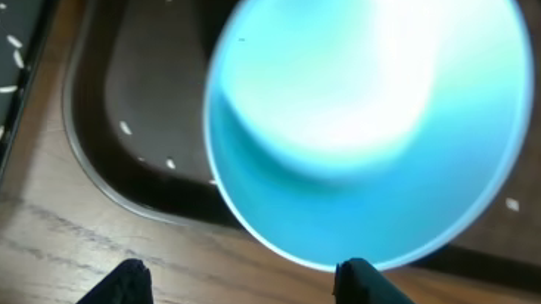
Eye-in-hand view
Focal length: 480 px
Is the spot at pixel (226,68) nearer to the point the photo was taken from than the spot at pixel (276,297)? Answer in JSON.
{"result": true}
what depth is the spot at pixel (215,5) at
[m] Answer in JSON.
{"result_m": 0.18}
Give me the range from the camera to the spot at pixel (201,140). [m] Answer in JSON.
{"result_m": 0.20}
